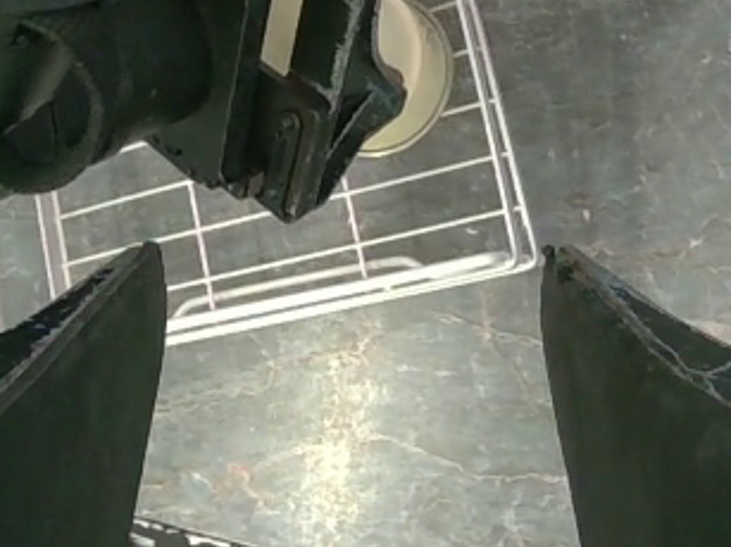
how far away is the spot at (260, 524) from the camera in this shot Roughly 526 mm from the viewpoint.
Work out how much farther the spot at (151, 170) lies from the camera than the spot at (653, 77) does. Roughly 89 mm farther from the camera.
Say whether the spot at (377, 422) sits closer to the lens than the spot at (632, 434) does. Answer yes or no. no
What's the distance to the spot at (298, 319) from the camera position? The camera is 518 mm from the spot at (298, 319).
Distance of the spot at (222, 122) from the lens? Roughly 287 mm from the viewpoint.
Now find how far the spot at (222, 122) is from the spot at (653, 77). It's about 260 mm.
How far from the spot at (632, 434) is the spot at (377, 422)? Roughly 404 mm in a straight line.
